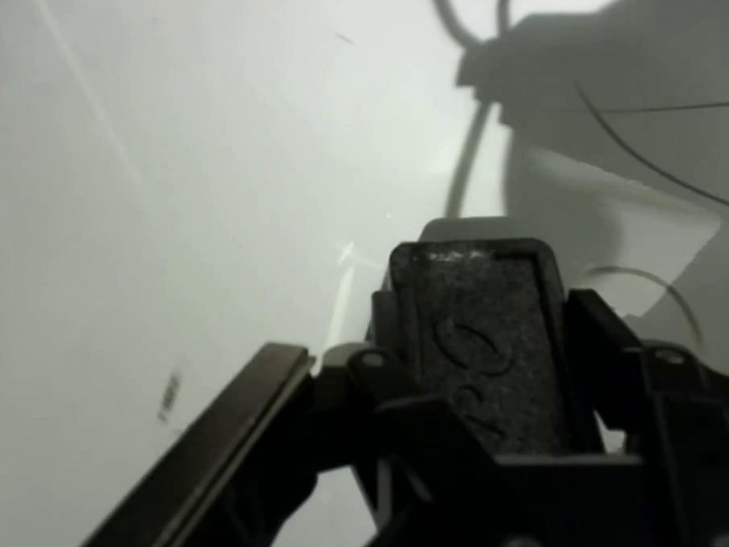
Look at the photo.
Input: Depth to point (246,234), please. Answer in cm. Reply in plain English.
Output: Approximately 31 centimetres.
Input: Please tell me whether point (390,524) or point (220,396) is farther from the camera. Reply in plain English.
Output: That would be point (220,396).
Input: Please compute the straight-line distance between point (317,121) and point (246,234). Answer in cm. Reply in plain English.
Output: Close to 7 centimetres.
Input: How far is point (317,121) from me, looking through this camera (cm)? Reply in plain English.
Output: Estimated at 31 centimetres.
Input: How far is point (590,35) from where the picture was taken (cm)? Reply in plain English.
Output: Point (590,35) sits about 28 centimetres away.
